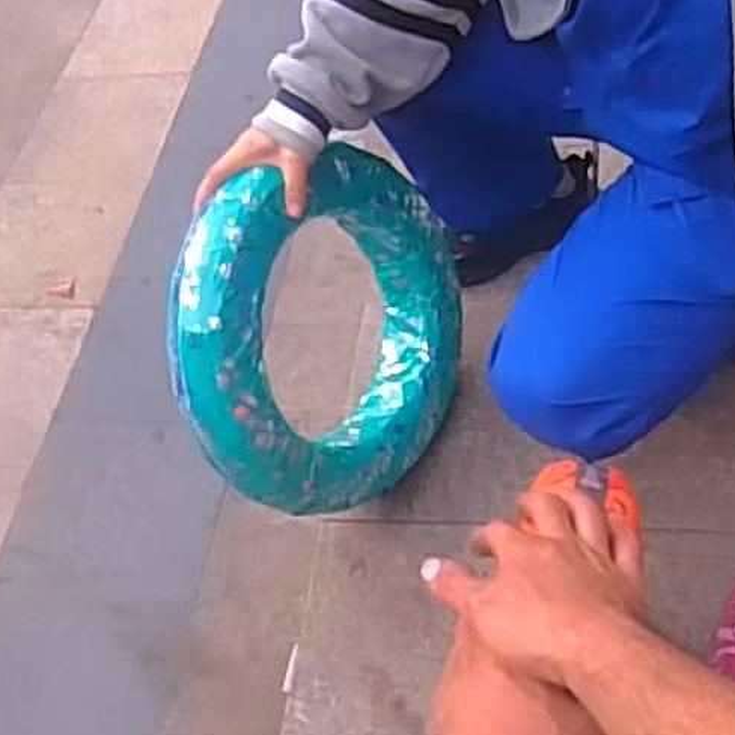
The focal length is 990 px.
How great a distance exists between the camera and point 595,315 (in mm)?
859

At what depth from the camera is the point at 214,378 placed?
0.92 metres

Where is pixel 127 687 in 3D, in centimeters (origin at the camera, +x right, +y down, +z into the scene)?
(-29.5, 39.3, 125.2)

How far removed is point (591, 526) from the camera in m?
0.62

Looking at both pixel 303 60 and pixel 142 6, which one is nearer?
pixel 303 60

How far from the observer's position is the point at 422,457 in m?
1.12

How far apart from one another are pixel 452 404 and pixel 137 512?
1.588 ft

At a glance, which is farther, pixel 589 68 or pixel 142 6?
pixel 142 6

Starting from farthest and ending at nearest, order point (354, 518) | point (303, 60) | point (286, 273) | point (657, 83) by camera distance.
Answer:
point (286, 273), point (354, 518), point (303, 60), point (657, 83)

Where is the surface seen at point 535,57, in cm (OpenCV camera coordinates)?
(20.0, -36.9, 115.7)

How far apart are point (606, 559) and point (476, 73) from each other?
742 mm

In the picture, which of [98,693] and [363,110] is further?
[98,693]

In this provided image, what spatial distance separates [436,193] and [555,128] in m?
0.17

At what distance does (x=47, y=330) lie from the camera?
161.8 centimetres

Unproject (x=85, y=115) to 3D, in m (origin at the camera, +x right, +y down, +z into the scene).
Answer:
(-0.549, -0.493, 1.937)

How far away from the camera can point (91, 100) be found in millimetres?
1963

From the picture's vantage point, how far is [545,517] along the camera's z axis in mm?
629

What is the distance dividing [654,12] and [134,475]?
954mm

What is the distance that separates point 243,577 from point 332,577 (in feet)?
0.74

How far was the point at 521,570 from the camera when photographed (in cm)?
56.6

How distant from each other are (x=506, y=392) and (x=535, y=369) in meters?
0.04

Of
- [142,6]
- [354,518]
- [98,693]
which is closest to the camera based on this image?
[354,518]

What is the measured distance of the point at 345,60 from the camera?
0.91m
